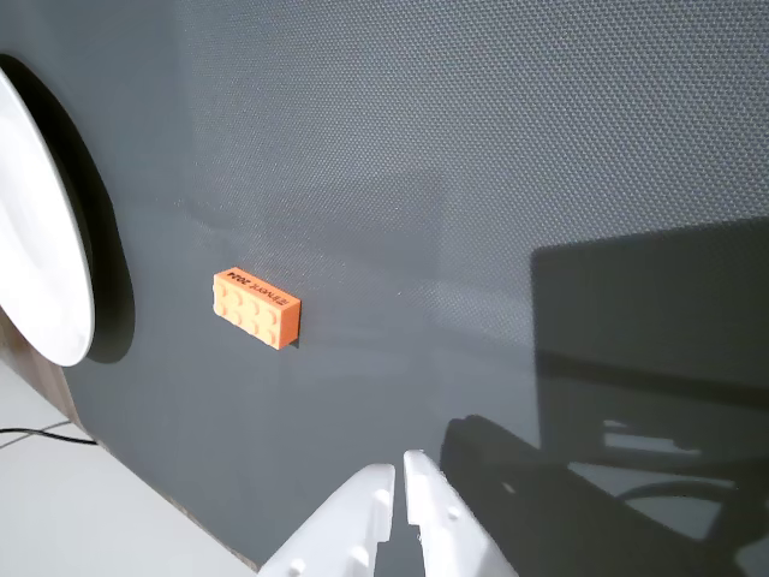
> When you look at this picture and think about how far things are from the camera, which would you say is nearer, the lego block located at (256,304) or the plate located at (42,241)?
Going with the lego block.
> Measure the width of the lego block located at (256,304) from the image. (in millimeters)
Around 20 mm across.
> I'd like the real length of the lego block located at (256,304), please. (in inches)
I'd say 1.5 in.
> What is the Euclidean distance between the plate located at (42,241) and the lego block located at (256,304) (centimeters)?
Looks like 19.3 cm.
